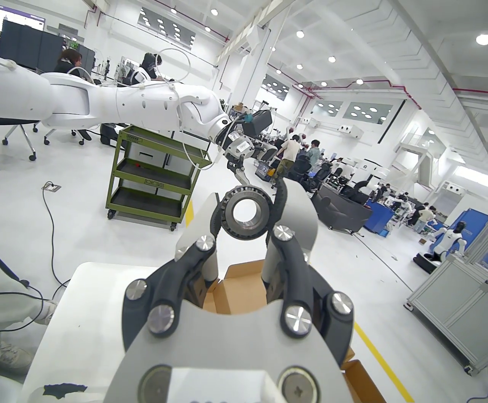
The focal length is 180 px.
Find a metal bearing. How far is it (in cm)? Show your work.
Location: (253, 228)
Edge pixels: (239, 239), (250, 186)
Span in pixels = √((250 − 239)² + (239 − 186)²) = 54 px
Real span ≈ 3.7 cm
Depth = focal length × real span ÷ span in pixels = 180 × 3.7 ÷ 54 = 12.3 cm
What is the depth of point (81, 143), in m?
2.33
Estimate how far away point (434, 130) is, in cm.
472.0
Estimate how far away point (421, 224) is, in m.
4.86
